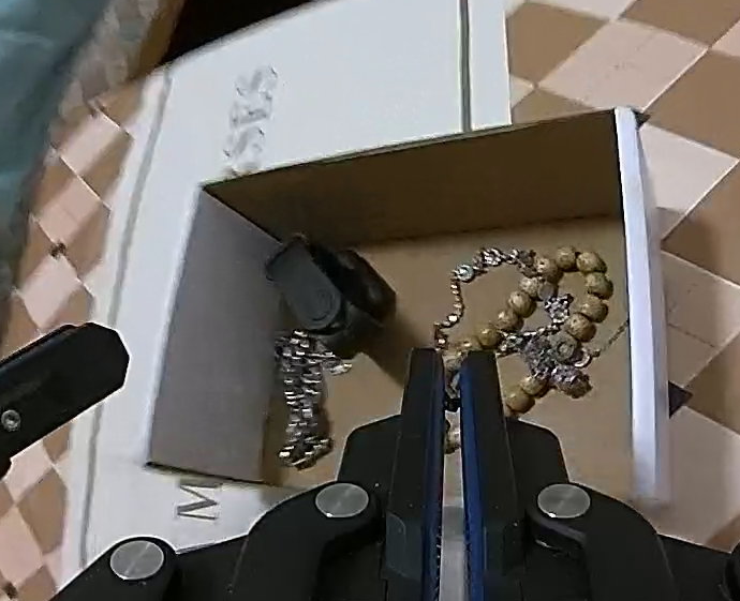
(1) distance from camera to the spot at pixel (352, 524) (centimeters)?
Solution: 8.2
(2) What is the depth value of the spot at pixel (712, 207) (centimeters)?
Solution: 22.9
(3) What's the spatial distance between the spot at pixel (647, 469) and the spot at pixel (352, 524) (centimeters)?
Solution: 9.9
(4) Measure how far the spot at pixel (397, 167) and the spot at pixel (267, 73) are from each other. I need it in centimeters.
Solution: 19.0
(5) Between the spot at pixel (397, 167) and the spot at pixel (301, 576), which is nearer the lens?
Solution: spot at pixel (301, 576)
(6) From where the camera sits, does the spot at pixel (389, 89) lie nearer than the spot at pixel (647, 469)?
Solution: no
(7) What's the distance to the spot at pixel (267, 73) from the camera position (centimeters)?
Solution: 38.6
